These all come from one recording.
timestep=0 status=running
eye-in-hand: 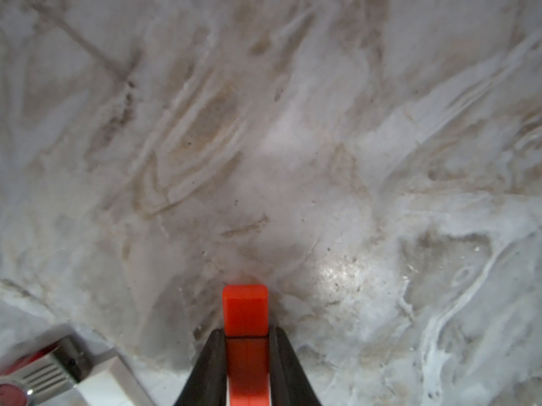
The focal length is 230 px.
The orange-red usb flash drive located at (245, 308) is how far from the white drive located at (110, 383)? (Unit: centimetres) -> approx. 6.6 cm
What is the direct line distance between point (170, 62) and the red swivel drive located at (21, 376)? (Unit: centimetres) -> approx. 12.4 cm
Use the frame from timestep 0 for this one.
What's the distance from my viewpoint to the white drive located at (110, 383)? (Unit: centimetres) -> approx. 8.5 cm
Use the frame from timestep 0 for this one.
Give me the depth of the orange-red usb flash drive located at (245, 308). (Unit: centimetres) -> approx. 8.1 cm
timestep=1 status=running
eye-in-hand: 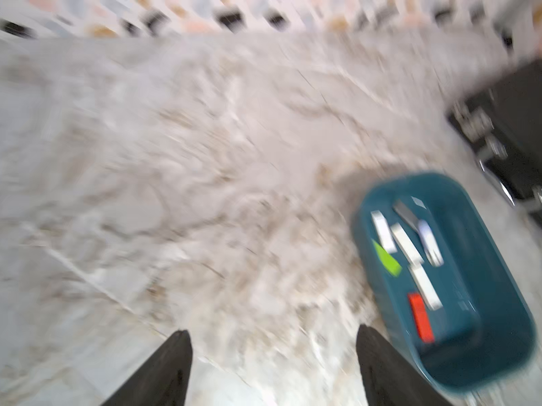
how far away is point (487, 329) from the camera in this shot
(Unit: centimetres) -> approx. 29.0 cm
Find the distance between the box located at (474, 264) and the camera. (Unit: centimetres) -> approx. 30.2 cm
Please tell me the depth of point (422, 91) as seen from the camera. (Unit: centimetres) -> approx. 44.8 cm
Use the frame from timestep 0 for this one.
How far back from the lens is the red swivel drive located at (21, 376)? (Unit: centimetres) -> approx. 7.8 cm
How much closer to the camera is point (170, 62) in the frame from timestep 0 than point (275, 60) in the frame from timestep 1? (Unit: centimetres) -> 37.3 cm
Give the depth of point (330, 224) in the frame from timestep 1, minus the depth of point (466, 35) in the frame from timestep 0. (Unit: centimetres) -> 27.0 cm
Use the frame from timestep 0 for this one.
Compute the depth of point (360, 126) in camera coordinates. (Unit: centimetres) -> approx. 7.9 cm
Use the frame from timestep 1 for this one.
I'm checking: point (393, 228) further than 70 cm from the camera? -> nope
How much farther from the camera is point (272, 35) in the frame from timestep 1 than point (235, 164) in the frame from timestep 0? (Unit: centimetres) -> 38.6 cm
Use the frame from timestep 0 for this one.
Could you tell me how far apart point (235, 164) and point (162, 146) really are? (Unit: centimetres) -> approx. 2.5 cm
